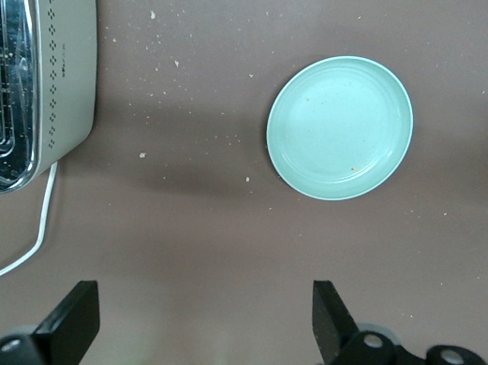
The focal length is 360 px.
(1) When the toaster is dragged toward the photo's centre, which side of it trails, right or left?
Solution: left
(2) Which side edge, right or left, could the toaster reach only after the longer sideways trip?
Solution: right
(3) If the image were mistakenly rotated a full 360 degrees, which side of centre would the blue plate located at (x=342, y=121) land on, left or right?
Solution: right
